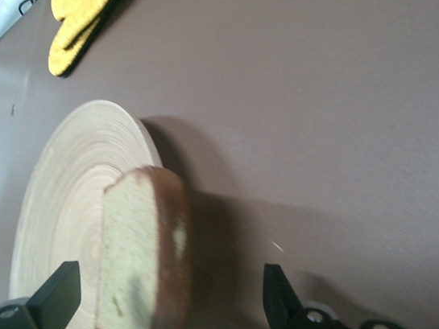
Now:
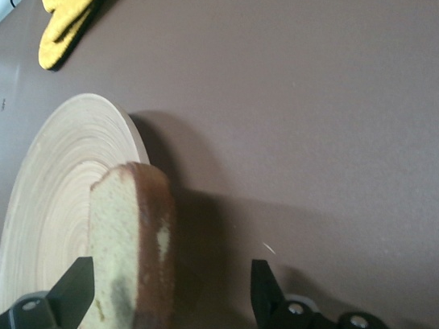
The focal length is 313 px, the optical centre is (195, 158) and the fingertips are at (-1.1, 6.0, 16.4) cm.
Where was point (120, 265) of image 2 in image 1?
[138, 263]
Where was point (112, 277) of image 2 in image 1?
[129, 274]
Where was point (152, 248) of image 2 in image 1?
[170, 246]
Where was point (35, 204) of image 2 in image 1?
[47, 207]
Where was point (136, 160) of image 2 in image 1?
[150, 164]
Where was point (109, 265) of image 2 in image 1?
[126, 263]
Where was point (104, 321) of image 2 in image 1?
[122, 316]
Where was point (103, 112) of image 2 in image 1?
[115, 118]
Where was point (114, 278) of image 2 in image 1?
[132, 275]
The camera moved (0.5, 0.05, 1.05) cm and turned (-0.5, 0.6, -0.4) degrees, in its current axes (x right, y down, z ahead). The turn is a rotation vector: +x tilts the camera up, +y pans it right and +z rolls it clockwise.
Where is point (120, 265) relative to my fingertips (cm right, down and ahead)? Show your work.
In image 1: (138, 263)
Lens distortion: small
With the camera's turn undone = (138, 263) rotated by (0.5, -0.6, 0.4) degrees = (134, 260)
Disparity in x = 134 - 120 = 14 px
Pixels from centre = 134 - 195 = -61 px
Depth = (focal length × move right - pixels from centre × move ahead) / disparity = (313 × 0.5 - (-61) × 1.05) / 14 = (156.5 - (-64.05)) / 14 = 220.55 / 14 = 15.8 cm
Right of the camera = (x - centre x) × depth / focal length = (120 - 195) × 15.8 / 313 = -3.8 cm
Down from the camera = (y - centre y) × depth / focal length = (265 - 158) × 15.8 / 313 = 5.4 cm
Offset = (right, down, depth) - fingertips = (-3.8, 5.4, 15.8) - (-1.1, 6.0, 16.4) = (-2.7, -0.6, -0.6) cm
Is that point where the fingertips would close? maybe
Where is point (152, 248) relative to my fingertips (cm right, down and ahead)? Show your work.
In image 1: (170, 246)
Lens distortion: small
With the camera's turn undone = (170, 246) rotated by (0.5, -0.6, 0.4) degrees = (166, 243)
Disparity in x = 166 - 152 = 14 px
Pixels from centre = 166 - 195 = -29 px
Depth = (focal length × move right - pixels from centre × move ahead) / disparity = (313 × 0.5 - (-29) × 1.05) / 14 = (156.5 - (-30.45)) / 14 = 186.95 / 14 = 13.4 cm
Right of the camera = (x - centre x) × depth / focal length = (152 - 195) × 13.4 / 313 = -1.8 cm
Down from the camera = (y - centre y) × depth / focal length = (248 - 158) × 13.4 / 313 = 3.9 cm
Offset = (right, down, depth) - fingertips = (-1.8, 3.9, 13.4) - (-1.1, 6.0, 16.4) = (-0.7, -2.1, -3.0) cm
Is that point where the fingertips would close? no
